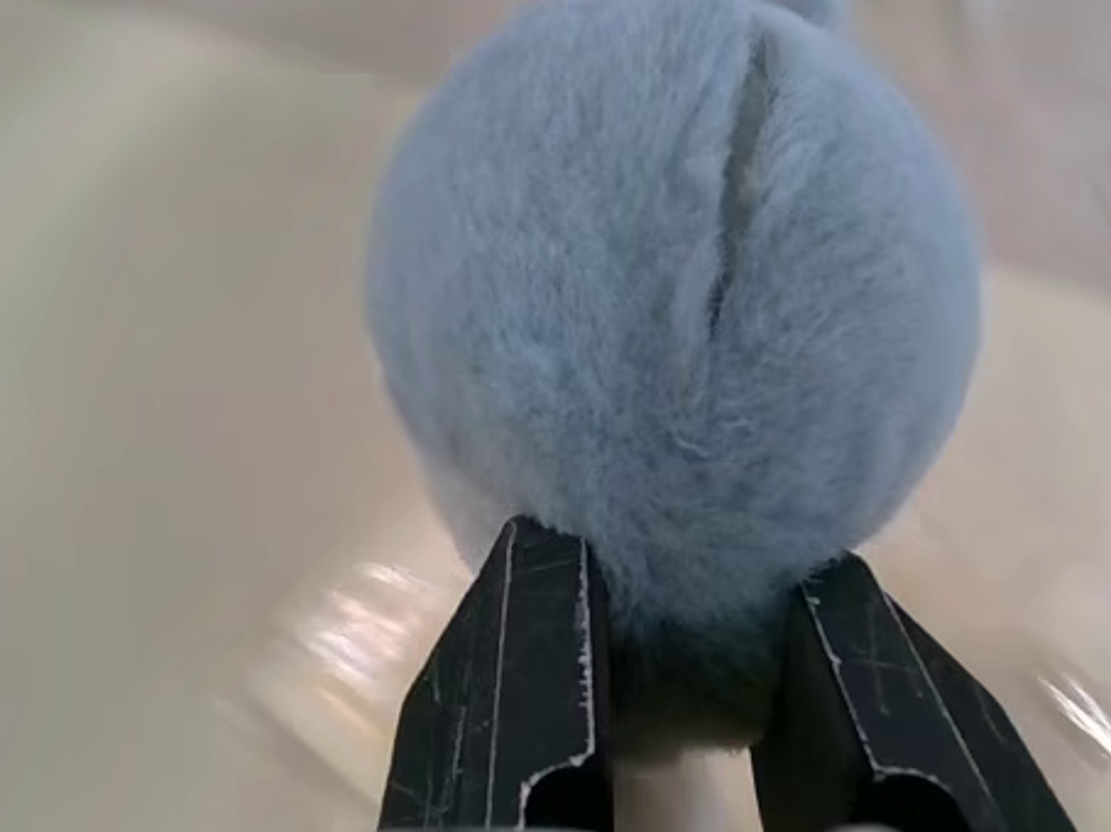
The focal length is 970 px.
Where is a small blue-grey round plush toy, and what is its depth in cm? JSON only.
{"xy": [674, 248], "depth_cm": 7.6}
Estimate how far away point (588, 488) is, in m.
0.08
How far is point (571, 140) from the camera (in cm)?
7.8
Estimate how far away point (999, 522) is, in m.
0.14
